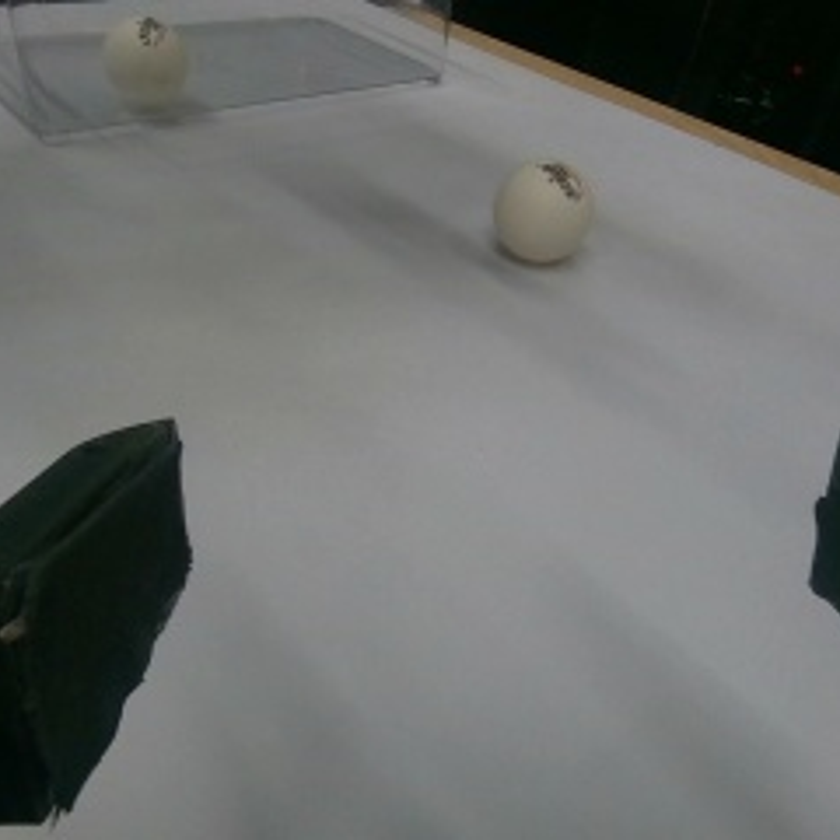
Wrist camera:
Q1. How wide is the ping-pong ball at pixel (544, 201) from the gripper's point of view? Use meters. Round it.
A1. Best guess: 0.04 m.

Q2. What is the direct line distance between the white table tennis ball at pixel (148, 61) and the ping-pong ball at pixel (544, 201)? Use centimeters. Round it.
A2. Just about 21 cm.

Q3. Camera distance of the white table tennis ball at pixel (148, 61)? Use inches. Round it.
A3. Close to 14 in.

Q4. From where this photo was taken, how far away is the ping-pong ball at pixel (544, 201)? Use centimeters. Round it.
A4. It's about 29 cm away.

